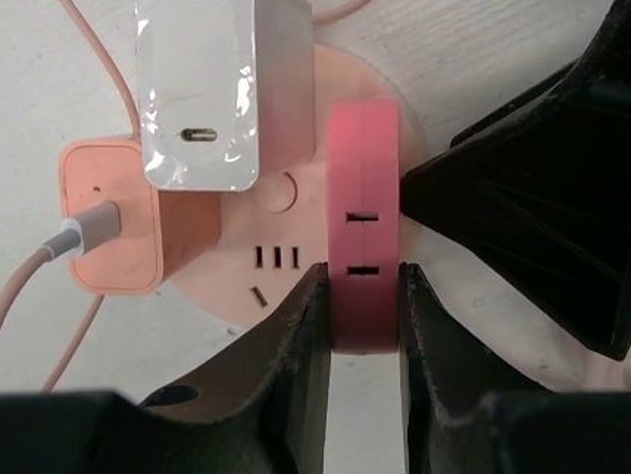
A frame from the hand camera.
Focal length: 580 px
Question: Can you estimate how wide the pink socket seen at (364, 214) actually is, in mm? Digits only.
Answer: 15

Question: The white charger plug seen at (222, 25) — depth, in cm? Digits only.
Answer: 12.6

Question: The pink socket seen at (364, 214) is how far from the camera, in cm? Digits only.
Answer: 12.9

